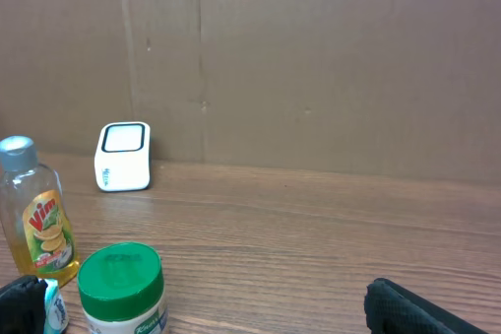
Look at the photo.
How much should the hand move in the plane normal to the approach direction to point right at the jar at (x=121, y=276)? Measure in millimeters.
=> Left: 72 mm / down: 102 mm
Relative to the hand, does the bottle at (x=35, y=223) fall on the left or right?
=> Left
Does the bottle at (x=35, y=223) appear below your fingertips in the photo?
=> No
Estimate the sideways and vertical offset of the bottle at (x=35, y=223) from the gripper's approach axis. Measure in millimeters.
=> Left: 174 mm / down: 98 mm
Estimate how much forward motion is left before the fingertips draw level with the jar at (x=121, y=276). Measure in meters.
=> 0.120 m
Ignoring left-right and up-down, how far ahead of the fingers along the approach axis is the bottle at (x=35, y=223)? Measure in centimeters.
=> 18.8 cm
